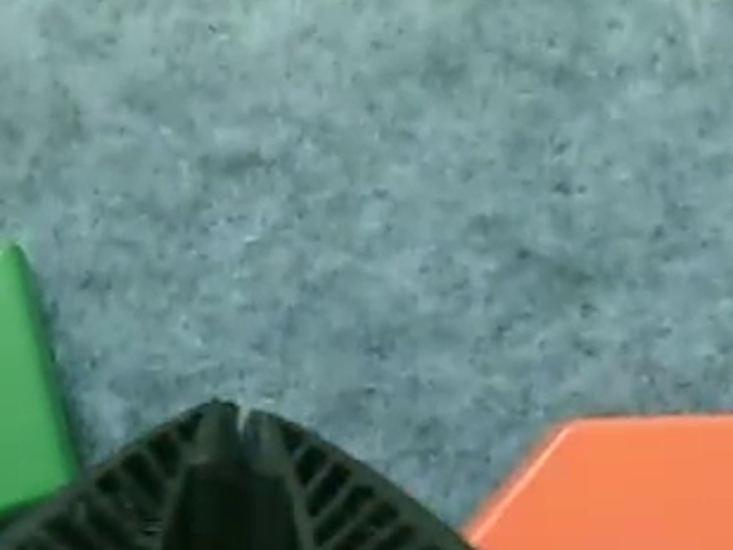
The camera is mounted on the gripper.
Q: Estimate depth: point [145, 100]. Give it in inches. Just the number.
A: 6.0
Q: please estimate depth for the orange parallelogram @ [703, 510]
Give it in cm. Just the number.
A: 13.6
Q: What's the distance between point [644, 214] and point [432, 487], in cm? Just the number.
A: 4.8
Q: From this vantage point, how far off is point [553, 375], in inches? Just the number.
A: 5.8
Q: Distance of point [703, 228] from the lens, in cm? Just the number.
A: 15.3
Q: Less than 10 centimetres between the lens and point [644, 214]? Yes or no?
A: No
